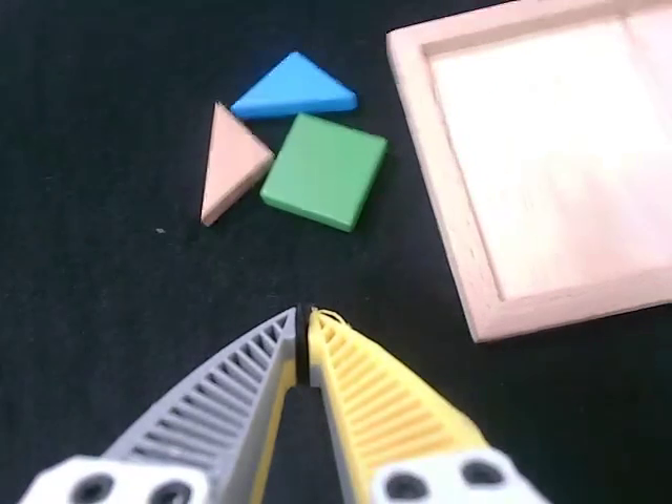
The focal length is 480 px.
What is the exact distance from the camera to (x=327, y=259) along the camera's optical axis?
16.6 centimetres

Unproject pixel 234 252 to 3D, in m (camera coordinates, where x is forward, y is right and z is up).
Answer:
(0.171, -0.032, -0.002)

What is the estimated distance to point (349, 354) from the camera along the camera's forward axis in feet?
0.362

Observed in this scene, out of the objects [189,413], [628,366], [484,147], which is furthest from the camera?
[484,147]

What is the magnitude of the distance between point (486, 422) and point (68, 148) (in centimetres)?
18.5

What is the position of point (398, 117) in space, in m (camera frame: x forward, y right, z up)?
(0.180, 0.028, 0.049)

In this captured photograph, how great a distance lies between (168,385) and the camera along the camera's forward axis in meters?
0.160

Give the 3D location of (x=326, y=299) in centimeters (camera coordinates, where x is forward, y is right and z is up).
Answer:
(16.2, 0.0, -1.8)

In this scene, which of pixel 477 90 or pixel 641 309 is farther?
pixel 477 90

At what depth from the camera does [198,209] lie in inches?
7.00

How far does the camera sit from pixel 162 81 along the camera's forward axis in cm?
19.8

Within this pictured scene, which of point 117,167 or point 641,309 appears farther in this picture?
point 117,167

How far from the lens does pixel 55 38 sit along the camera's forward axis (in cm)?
21.2

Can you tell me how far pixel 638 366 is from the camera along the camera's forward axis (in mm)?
144

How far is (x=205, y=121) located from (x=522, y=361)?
144mm

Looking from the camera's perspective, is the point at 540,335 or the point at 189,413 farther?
the point at 540,335

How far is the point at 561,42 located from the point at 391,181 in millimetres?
82

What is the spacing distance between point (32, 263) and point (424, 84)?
0.528 feet

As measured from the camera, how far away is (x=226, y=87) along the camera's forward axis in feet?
0.633

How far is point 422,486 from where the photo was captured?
0.237 feet

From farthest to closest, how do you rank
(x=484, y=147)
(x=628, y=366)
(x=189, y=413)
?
(x=484, y=147), (x=628, y=366), (x=189, y=413)

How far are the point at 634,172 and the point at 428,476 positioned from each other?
13.7 cm

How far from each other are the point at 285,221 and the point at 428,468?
0.112m
